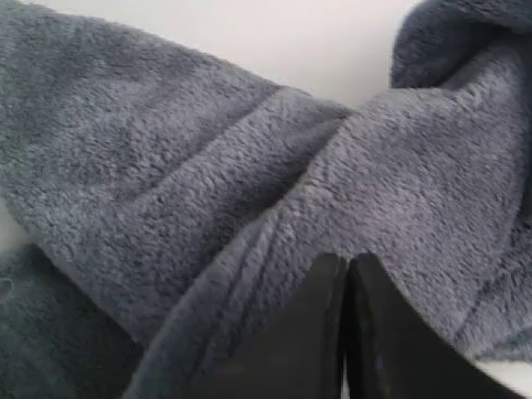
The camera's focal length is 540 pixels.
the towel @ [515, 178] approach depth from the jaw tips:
6.6cm
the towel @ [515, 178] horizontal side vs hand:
right
